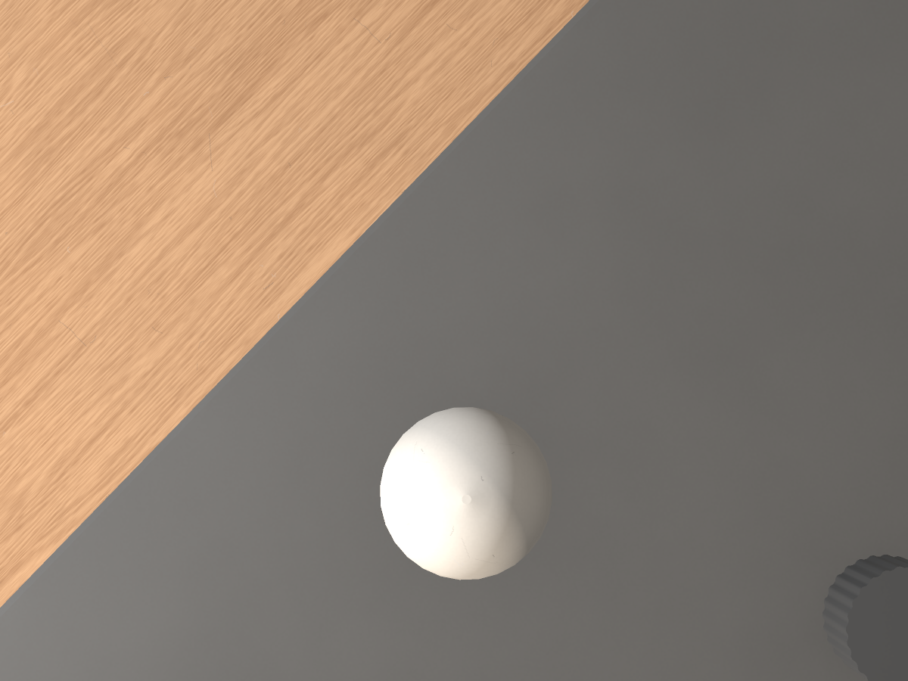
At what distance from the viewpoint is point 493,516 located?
0.35 meters

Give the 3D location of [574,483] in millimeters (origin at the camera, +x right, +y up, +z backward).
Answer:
(32, -38, -389)

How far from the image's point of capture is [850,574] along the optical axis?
382 millimetres

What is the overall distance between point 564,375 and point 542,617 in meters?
0.06

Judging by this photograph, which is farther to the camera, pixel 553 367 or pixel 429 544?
pixel 553 367

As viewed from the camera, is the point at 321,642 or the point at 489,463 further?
the point at 321,642

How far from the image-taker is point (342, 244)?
3.865ft

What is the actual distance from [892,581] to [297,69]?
0.89 m

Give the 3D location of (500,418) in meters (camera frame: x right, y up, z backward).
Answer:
(0.011, -0.019, -0.362)

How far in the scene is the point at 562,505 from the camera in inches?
15.30

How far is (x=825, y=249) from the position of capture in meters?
0.39

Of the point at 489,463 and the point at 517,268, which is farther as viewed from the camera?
the point at 517,268

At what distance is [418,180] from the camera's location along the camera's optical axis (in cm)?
39.2

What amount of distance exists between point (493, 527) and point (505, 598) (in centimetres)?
4.7

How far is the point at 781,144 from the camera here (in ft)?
1.28

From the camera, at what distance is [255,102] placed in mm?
1181

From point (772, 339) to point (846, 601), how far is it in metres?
0.07
